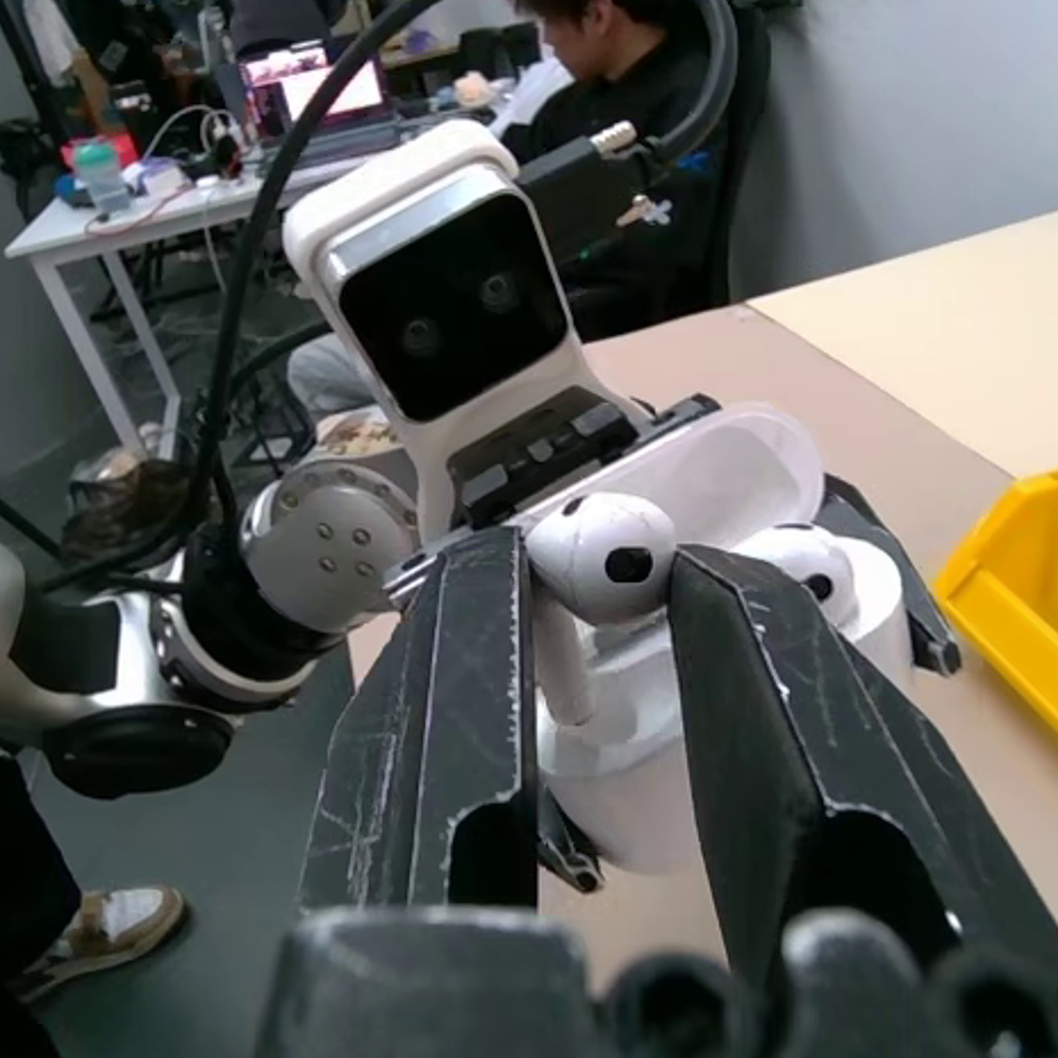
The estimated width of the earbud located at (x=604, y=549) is 15 mm.
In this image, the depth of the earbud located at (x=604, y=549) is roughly 98 mm.
